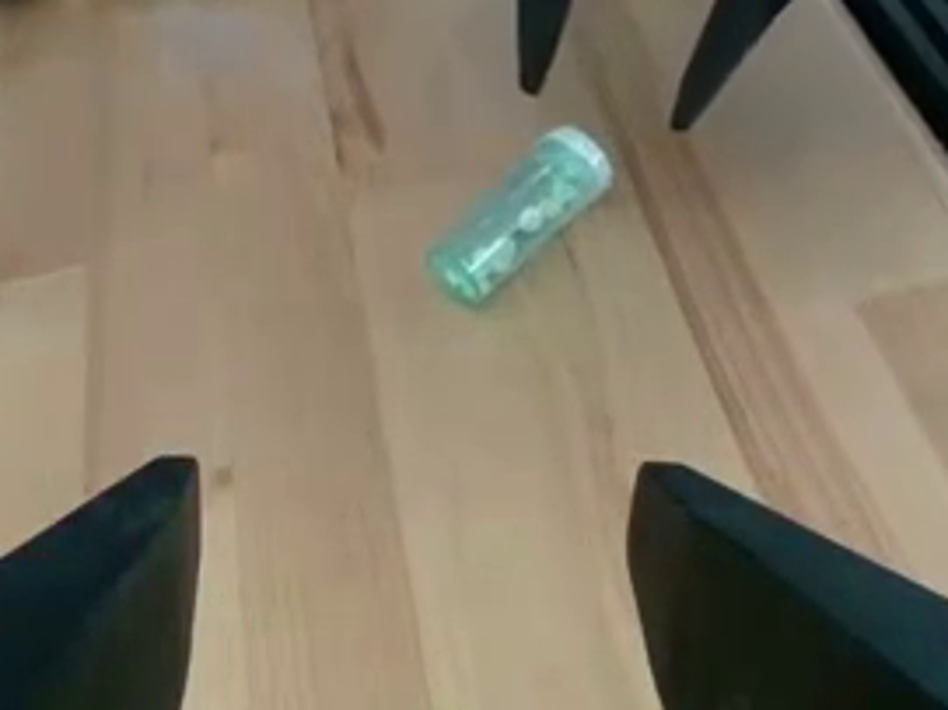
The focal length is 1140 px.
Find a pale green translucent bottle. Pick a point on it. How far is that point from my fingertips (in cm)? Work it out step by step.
Where the fingertips would meet: at (423, 522), depth ≈ 11.0 cm
Pale green translucent bottle: at (554, 187), depth ≈ 35.8 cm
Forward = object depth − fingertip depth = 35.8 − 11.0 = 24.8 cm
Right of the fingertips ≈ 6.5 cm
Down from the fingertips ≈ -6.3 cm
Distance = √(forward² + right² + down²) = √(24.8² + 6.5² + (-6.3)²) = 26.4 cm
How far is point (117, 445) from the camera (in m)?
0.357
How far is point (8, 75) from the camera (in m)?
0.499
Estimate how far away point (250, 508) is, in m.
0.331
